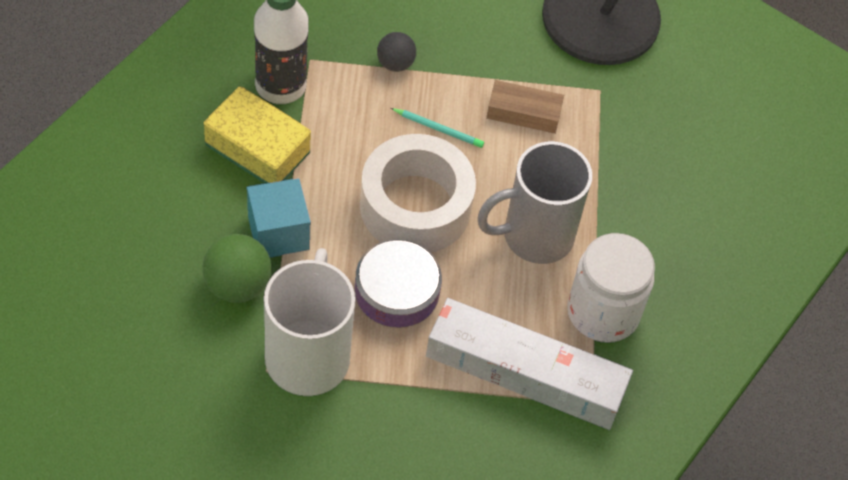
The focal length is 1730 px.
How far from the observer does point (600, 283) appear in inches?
64.21

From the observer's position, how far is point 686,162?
1.833 m

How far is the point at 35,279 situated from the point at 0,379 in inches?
4.44

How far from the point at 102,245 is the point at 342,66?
1.088 feet

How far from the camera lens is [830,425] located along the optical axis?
2.487 meters

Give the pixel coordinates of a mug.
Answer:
(536, 217)

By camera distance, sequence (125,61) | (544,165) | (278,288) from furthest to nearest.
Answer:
(125,61) → (544,165) → (278,288)

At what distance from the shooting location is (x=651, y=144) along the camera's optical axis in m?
1.842

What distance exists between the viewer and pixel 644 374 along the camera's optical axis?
169.5 centimetres

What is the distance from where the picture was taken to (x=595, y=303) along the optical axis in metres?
1.649

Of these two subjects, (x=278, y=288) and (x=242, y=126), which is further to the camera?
(x=242, y=126)

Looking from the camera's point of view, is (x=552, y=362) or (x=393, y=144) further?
(x=393, y=144)

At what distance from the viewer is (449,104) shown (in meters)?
1.847

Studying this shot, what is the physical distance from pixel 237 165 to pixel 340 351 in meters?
0.278

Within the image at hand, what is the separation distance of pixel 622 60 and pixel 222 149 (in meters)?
0.449

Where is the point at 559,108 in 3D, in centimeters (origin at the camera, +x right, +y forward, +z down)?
(14.3, 182.6, -13.9)

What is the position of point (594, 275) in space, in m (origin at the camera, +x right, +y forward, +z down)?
(0.161, 1.635, 0.034)

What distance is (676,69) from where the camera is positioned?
1898 millimetres
